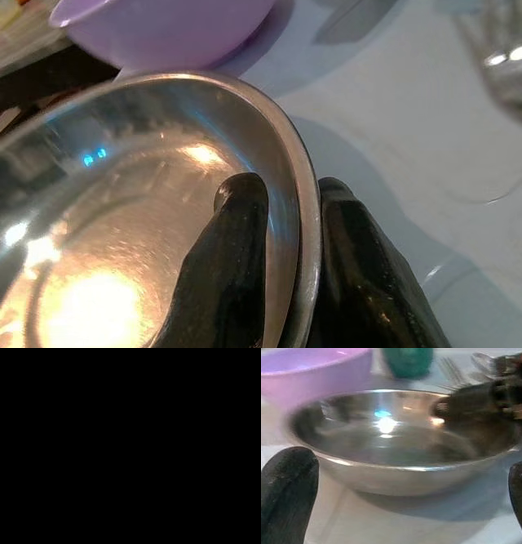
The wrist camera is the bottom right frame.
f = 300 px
* **Euclidean distance the bowl at x=405, y=438 to the spot at x=458, y=395:** 6 cm.
* **Euclidean distance the spot at x=343, y=418 to the spot at x=432, y=450:** 8 cm.
* **Euclidean distance the spot at x=281, y=377 to the spot at x=354, y=367:** 7 cm.
* **Euclidean distance the spot at x=411, y=356 to the spot at x=444, y=384:** 5 cm.
* **lens-to-bowl at x=405, y=438 distance:** 26 cm.
* **nearest pick (the spot at x=354, y=367, the spot at x=411, y=356):** The spot at x=354, y=367.
* **the spot at x=444, y=384 range from camera:** 36 cm.
